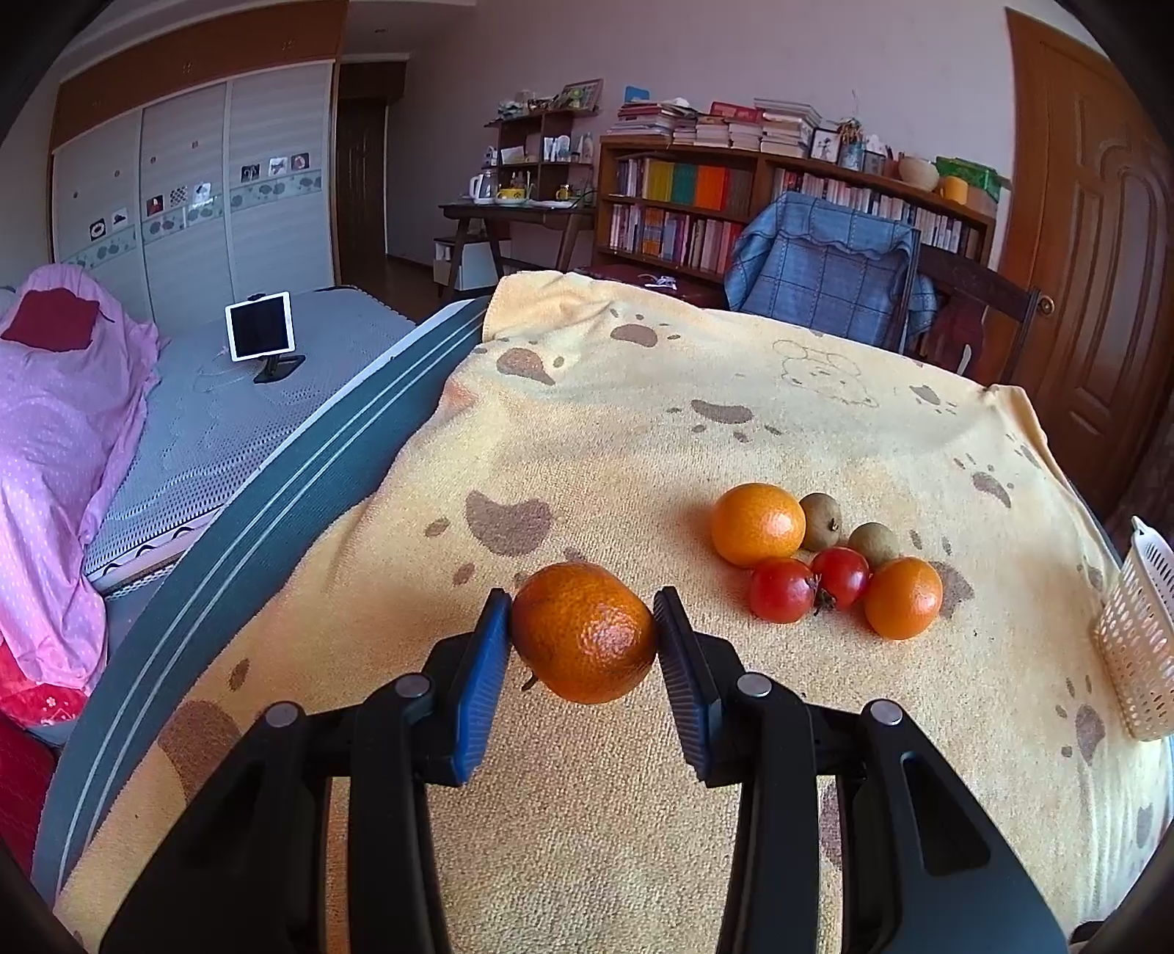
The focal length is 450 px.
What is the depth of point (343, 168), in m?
3.41
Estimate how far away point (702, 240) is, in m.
1.57
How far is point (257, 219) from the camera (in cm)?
217.0
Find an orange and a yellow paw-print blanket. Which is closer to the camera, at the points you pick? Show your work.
Orange: pixel (582, 632), depth ≈ 10.1 cm
Yellow paw-print blanket: pixel (660, 410), depth ≈ 27.7 cm
Depths: 10.1 < 27.7
Answer: orange
